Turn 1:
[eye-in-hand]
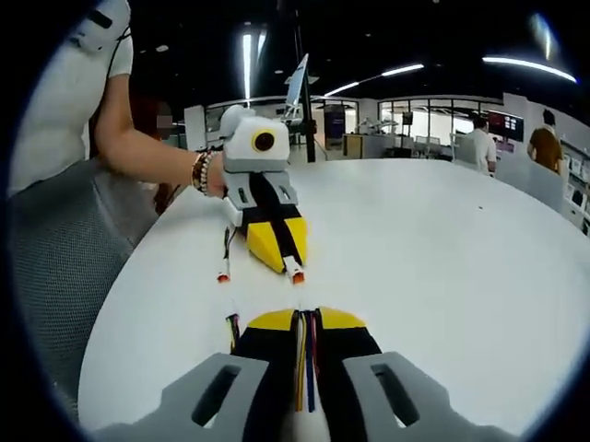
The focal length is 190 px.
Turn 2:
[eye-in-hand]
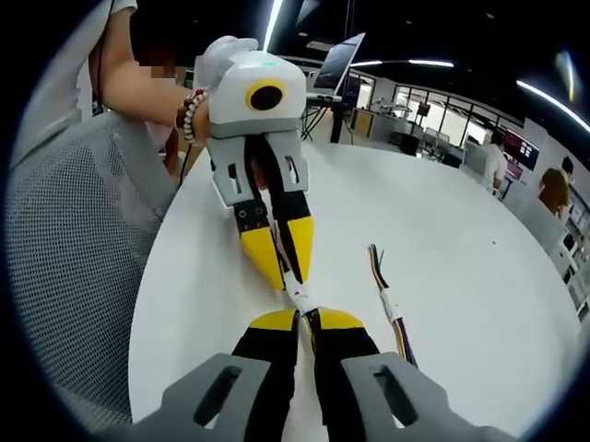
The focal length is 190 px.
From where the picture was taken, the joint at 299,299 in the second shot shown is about 0.132 meters away.
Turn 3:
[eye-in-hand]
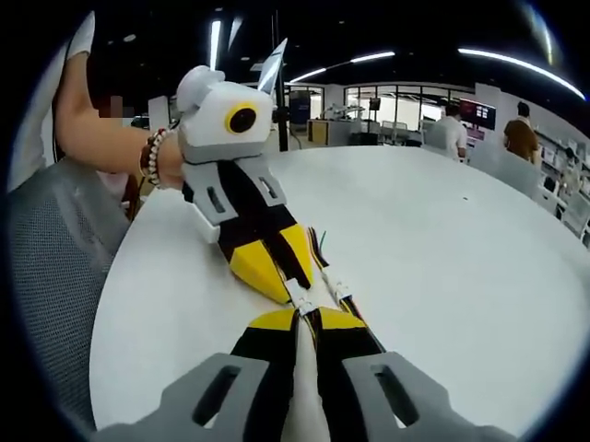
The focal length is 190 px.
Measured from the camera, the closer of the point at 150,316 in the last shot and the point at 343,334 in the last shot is the point at 343,334 in the last shot.
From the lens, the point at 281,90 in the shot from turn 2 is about 0.110 meters away.
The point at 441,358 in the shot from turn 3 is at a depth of 0.081 meters.
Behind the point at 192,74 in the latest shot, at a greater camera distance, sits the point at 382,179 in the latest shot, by 0.262 meters.
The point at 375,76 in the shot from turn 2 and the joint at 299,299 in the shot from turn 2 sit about 6.895 meters from each other.
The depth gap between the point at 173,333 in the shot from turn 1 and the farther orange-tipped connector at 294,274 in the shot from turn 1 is 0.056 meters.
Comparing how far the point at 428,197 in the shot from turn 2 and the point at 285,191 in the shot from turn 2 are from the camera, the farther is the point at 428,197 in the shot from turn 2.
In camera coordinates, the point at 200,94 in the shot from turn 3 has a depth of 0.111 meters.
